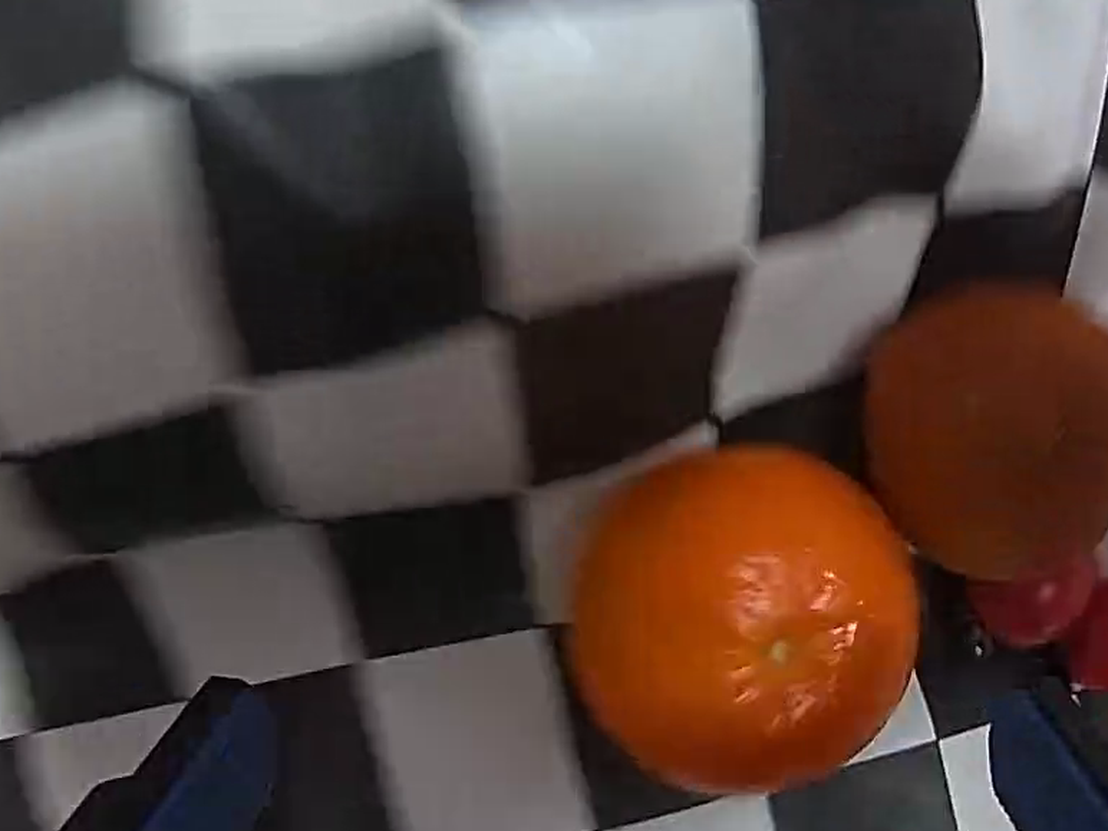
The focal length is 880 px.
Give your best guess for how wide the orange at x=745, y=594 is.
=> Approximately 5.9 cm
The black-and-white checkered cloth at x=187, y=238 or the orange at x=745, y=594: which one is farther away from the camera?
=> The orange
